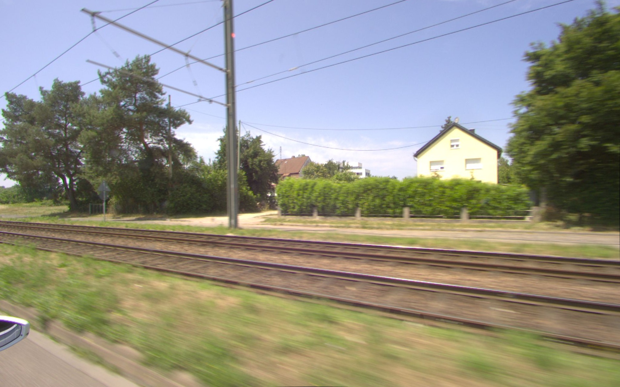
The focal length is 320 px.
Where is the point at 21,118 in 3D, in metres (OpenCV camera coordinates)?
(-34.65, -9.31, 37.98)

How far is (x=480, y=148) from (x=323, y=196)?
30.3 meters

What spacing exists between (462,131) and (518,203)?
98.6ft

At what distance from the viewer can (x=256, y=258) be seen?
863cm

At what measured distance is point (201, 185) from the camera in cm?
3358

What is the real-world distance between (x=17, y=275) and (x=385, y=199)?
1699 centimetres

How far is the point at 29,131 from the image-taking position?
119 ft

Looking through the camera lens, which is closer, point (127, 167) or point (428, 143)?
point (127, 167)

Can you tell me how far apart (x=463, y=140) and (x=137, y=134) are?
1524 inches

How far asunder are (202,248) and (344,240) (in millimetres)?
4852

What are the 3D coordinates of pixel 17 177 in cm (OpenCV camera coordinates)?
(-3804, -273, 4116)

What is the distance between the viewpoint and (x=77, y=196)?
4149cm

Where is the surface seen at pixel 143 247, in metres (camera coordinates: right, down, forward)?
(-5.40, 1.49, 10.28)

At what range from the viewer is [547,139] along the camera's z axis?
14.9m

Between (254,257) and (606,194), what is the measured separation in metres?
15.4

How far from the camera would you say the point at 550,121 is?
14.7 meters

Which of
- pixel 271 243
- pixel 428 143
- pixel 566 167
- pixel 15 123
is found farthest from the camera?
pixel 428 143

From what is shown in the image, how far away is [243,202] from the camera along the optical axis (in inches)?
1509

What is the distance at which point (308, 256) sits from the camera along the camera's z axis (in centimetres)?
896

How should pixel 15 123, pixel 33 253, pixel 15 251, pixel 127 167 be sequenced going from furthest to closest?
pixel 15 123 > pixel 127 167 > pixel 15 251 > pixel 33 253

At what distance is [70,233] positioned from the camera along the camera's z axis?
15.9 meters

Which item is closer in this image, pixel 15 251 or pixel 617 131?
pixel 15 251

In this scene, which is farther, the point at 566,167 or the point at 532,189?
the point at 532,189
